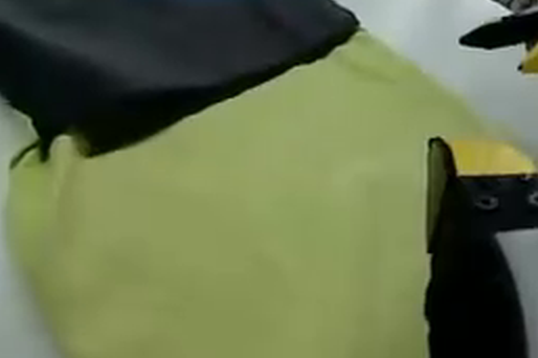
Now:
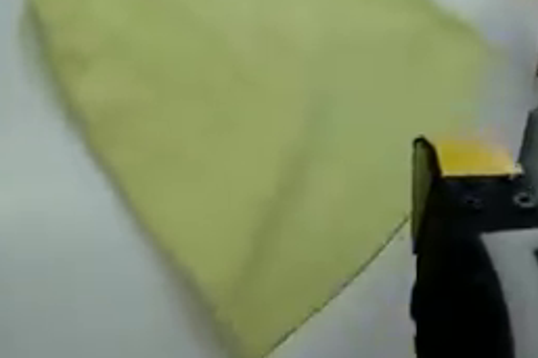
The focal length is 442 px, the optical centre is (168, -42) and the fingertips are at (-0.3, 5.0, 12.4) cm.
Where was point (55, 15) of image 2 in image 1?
[43, 242]
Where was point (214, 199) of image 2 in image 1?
out of view
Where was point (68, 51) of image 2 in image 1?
[61, 292]
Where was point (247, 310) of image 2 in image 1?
out of view
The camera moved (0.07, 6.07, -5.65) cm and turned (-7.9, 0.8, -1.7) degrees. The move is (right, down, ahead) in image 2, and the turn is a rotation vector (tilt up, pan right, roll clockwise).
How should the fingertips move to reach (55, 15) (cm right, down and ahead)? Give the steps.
Match in image 1: (43, 242)
Lens distortion: too large to triangulate
Depth by eye ≈ 22.1 cm
Right of the camera ≈ -5.8 cm
Down from the camera ≈ 3.0 cm
From the fingertips = (right, down, depth) − fingertips = (-5.8, 3.0, 22.1) − (-0.3, 5.0, 12.4) = (-5.5, -2.0, 9.7) cm
Between the fingers? no
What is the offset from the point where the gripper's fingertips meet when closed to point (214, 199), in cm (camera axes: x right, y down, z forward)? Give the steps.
Match in image 1: out of view, so can't triangulate
Depth by eye ≈ 16.2 cm
Right of the camera ≈ 1.9 cm
Down from the camera ≈ 10.0 cm
From the fingertips = (right, down, depth) − fingertips = (1.9, 10.0, 16.2) − (-0.3, 5.0, 12.4) = (2.2, 5.0, 3.8) cm
Between the fingers? no
